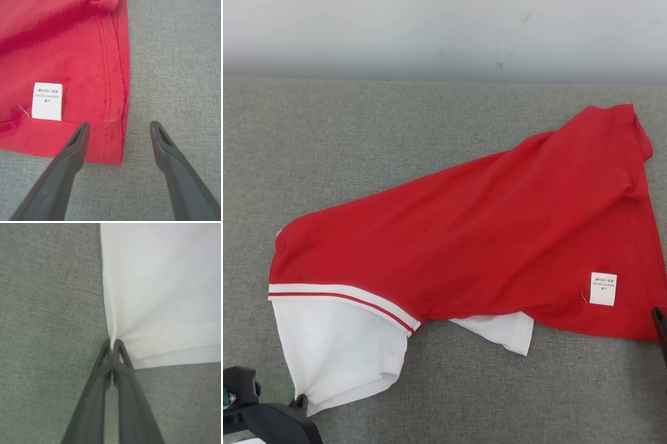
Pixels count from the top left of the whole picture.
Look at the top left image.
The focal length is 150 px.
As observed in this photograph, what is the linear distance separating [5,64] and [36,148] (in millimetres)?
90

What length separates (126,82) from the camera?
146mm

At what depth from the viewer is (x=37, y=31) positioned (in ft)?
0.51

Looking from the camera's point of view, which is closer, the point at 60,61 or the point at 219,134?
the point at 219,134

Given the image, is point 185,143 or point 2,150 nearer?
point 185,143

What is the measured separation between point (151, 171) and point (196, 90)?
8.6 cm

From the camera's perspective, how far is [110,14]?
174 millimetres

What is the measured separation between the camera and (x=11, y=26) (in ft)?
0.47

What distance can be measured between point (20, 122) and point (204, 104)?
0.561ft

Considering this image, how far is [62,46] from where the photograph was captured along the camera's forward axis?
0.532ft

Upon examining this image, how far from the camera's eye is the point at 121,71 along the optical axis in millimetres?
150

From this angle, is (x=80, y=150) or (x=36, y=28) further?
(x=36, y=28)

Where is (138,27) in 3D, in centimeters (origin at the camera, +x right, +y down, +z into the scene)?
(3.2, -9.5, 17.3)

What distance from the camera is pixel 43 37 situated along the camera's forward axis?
0.16m

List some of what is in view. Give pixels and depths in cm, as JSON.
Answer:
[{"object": "garment", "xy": [5, 55], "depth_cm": 15.6}]

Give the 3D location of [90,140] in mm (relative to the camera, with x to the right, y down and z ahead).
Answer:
(-16, 26, 128)

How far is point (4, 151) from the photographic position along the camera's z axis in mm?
143

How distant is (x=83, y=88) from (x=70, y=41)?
5.5cm
